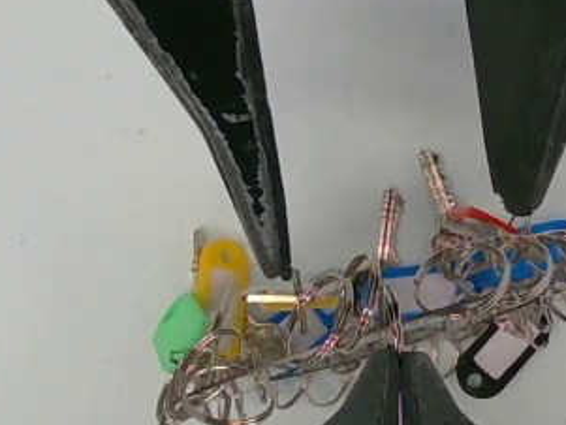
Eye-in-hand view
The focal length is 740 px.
- the surface at (550, 360) behind the surface at (177, 85) (depth) (centimetres): 18.7
- camera-to-surface at (318, 267) distance (centimetres): 29.3
- distance camera to the surface at (132, 51) (centimetres): 29.2
- camera-to-surface at (251, 130) distance (centimetres): 11.7
- camera depth of the surface at (46, 318) (centimetres): 29.1
- the surface at (128, 356) z distance from camera (centimetres): 29.2
- range the surface at (46, 318) to the surface at (177, 85) (centimetres): 20.4
